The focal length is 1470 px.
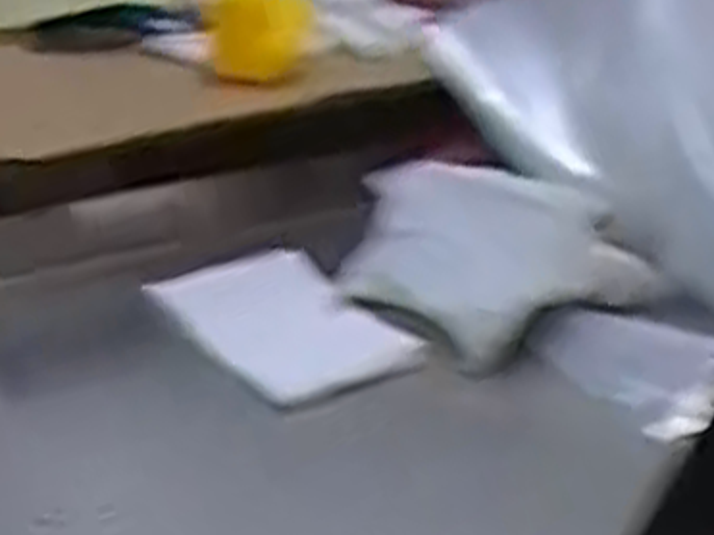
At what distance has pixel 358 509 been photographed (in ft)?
1.838

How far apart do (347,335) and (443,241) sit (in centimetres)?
6.5

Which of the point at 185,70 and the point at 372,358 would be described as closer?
the point at 372,358

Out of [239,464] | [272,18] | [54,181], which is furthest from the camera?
[272,18]

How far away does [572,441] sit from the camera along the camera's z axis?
56.6 cm

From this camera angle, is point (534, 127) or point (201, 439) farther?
point (534, 127)

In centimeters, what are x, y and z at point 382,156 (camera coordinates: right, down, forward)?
(1.2, -5.1, 69.0)

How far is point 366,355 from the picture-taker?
58.5 centimetres

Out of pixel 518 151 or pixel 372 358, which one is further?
pixel 518 151

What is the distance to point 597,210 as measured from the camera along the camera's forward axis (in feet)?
2.131

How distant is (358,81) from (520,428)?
0.643 ft

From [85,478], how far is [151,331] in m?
0.080

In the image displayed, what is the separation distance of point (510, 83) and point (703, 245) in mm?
114

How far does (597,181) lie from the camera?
0.653m

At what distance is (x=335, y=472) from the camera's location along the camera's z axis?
1.837ft

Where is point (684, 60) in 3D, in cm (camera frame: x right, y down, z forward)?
(13.4, -8.5, 61.2)

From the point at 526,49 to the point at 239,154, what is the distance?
0.454 ft

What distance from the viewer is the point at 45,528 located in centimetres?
54.2

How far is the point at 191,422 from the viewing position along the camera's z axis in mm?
552

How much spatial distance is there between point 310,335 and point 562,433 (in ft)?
0.354

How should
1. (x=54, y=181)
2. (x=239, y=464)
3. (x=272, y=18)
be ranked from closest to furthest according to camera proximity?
(x=239, y=464) < (x=54, y=181) < (x=272, y=18)

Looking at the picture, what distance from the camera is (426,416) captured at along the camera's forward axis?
57.1cm

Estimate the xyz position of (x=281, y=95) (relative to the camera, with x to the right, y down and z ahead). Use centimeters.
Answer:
(-3.4, -7.8, 67.0)
